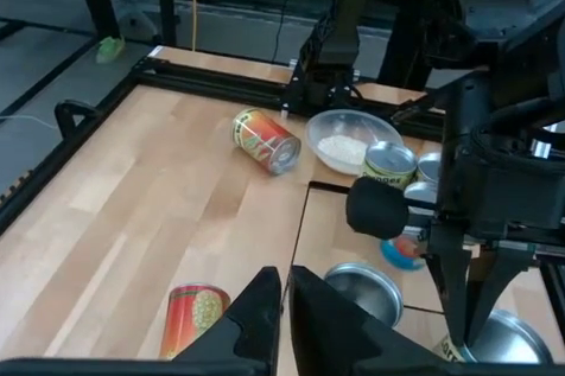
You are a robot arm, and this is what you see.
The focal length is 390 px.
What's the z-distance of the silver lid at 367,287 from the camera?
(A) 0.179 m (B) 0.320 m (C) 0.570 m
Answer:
B
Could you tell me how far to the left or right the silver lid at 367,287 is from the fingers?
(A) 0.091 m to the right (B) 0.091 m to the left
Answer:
A
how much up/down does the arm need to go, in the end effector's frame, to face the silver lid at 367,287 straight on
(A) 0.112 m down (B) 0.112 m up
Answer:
A
